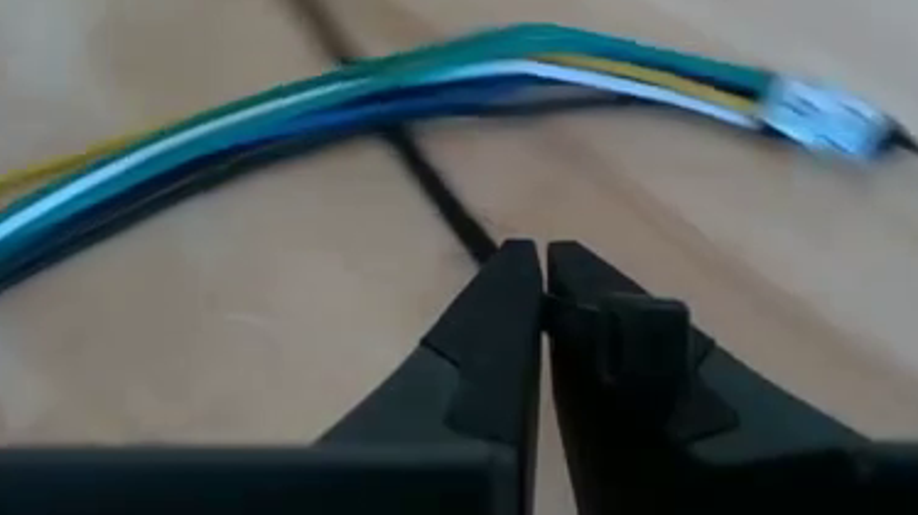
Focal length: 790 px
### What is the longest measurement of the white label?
0.9 inches

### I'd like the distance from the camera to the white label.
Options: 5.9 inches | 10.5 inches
5.9 inches

